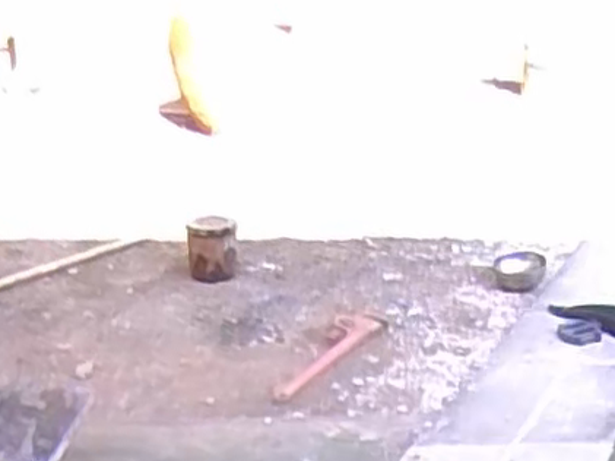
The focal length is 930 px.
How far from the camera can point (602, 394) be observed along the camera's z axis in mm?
1570

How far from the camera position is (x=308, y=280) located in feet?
7.427

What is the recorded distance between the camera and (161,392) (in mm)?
1764

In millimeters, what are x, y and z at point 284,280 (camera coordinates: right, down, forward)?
(-56, 123, 2276)

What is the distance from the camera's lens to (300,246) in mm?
2511

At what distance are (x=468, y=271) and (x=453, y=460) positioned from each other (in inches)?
34.59

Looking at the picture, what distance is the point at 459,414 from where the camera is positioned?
5.138 ft

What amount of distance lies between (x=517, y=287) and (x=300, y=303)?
48.6 centimetres

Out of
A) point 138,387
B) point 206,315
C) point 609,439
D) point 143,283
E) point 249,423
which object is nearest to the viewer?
point 609,439

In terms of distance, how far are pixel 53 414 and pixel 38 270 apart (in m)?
0.941

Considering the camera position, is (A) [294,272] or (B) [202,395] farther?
(A) [294,272]

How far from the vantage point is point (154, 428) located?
5.175ft

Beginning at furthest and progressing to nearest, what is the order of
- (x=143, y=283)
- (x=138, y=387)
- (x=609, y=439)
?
1. (x=143, y=283)
2. (x=138, y=387)
3. (x=609, y=439)

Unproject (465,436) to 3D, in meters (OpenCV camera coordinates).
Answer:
(0.261, 0.343, 1.506)

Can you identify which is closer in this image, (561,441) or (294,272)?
(561,441)

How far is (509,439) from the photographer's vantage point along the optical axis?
143.2 centimetres

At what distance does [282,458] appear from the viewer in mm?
1452

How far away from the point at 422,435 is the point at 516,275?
2.150 ft

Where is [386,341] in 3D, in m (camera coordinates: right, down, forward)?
(0.161, 0.228, 1.885)

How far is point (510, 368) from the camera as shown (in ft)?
5.614

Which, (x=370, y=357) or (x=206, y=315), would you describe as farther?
(x=206, y=315)

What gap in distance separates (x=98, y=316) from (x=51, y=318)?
0.106 meters

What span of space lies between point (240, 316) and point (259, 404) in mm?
385
